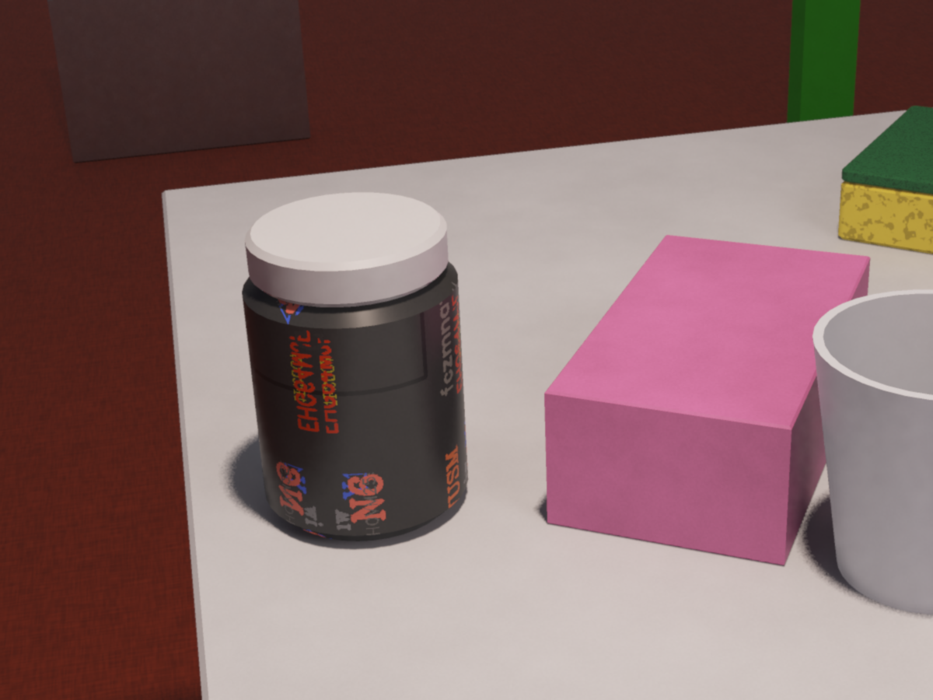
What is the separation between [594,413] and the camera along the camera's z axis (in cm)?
50.5

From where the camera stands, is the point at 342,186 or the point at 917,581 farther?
the point at 342,186

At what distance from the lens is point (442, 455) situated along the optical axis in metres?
0.521

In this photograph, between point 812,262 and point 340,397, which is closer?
point 340,397

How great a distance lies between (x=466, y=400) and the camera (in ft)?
2.015

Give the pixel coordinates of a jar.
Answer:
(356, 364)

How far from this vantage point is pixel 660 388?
19.97 inches

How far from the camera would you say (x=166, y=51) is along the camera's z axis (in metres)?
2.832

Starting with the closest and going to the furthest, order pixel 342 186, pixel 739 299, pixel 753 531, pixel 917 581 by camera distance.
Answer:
pixel 917 581
pixel 753 531
pixel 739 299
pixel 342 186

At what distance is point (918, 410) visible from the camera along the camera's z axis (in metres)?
0.438

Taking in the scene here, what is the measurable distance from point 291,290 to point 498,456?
0.122m

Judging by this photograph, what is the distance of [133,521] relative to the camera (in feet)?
5.771

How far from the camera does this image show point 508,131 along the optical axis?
2941 mm

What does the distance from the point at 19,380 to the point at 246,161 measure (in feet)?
2.874

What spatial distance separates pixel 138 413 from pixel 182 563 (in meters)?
0.364

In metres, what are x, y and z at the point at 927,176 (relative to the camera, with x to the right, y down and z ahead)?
(0.208, -0.079, 0.715)

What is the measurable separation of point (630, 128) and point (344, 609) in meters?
2.506

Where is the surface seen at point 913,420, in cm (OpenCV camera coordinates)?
(12.4, 2.0, 44.0)
